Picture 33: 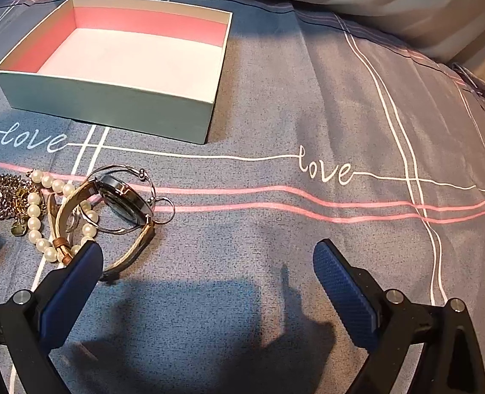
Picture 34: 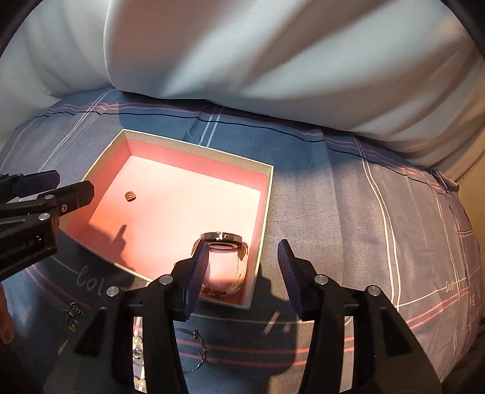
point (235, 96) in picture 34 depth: 23.8 cm.
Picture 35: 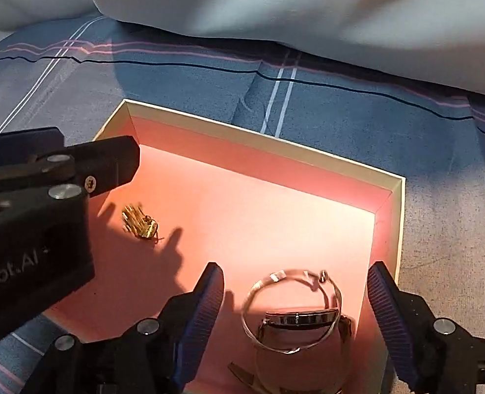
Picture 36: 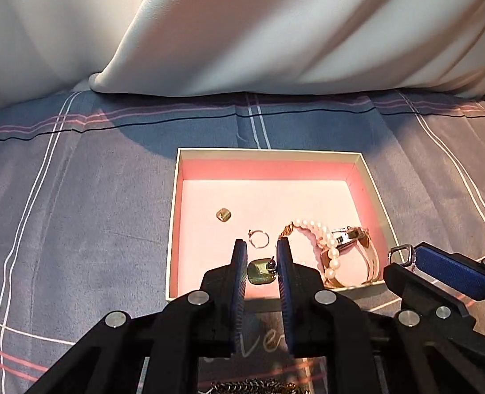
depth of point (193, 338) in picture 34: 13.1 cm.
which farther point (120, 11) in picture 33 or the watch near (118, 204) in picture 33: Point (120, 11) in picture 33.
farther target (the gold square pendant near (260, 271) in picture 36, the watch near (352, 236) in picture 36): The watch.
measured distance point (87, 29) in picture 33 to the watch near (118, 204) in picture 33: 25.3 cm.
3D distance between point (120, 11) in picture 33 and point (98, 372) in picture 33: 33.5 cm.
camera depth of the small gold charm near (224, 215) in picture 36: 27.4 cm.
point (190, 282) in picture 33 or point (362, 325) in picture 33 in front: Point (362, 325) in picture 33.
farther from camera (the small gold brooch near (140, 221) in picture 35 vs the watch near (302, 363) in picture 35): The small gold brooch.
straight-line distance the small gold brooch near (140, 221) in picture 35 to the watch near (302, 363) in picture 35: 13.3 cm.
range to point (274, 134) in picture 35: 24.3 cm.
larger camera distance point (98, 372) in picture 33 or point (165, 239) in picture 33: Point (165, 239) in picture 33.
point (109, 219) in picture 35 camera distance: 20.4 cm.
